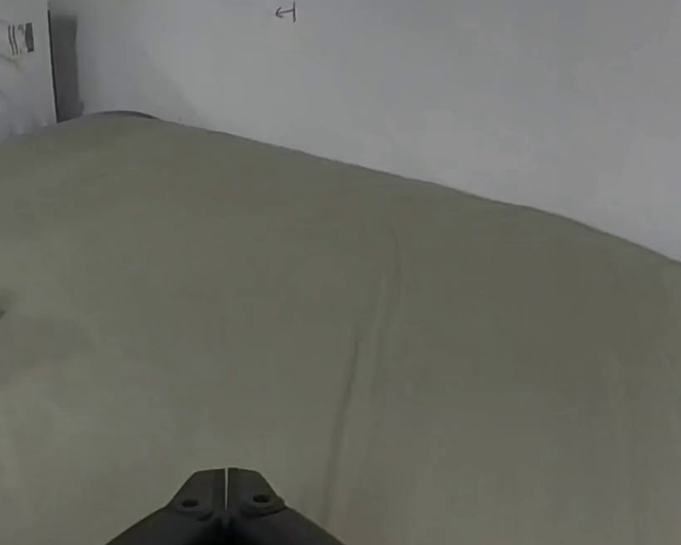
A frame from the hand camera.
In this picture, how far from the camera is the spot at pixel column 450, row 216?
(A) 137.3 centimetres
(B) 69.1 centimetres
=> B
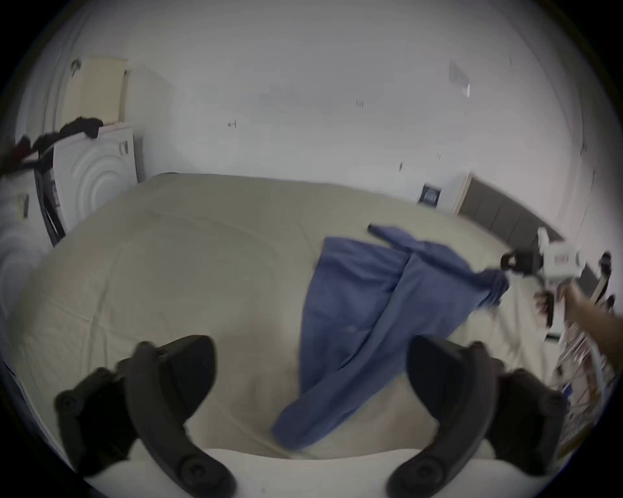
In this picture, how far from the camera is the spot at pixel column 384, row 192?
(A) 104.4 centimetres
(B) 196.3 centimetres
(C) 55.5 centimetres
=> A
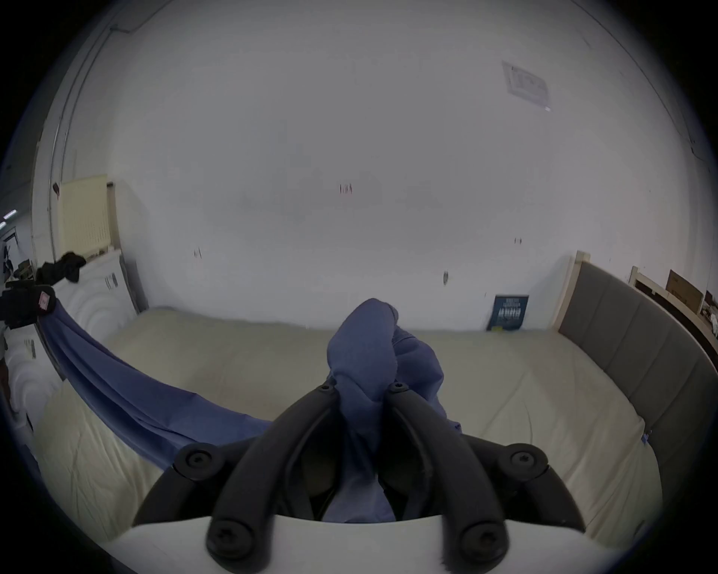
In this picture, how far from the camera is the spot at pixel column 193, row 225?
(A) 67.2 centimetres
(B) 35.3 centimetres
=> A
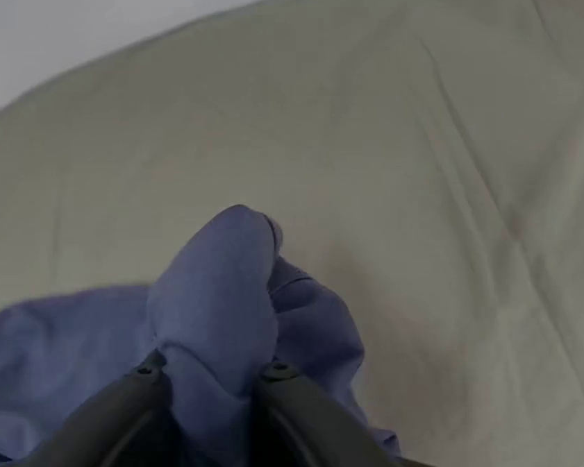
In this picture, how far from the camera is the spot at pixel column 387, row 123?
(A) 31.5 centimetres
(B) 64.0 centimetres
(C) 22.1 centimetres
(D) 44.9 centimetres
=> A
